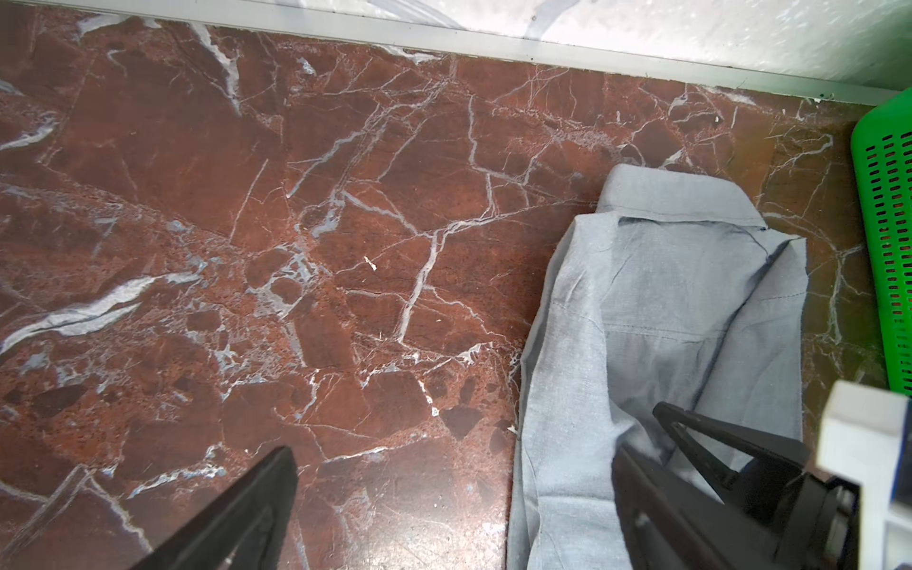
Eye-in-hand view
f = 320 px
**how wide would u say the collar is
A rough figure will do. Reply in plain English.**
Around 4cm, I'd say.

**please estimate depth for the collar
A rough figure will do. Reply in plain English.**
Roughly 25cm from the viewpoint.

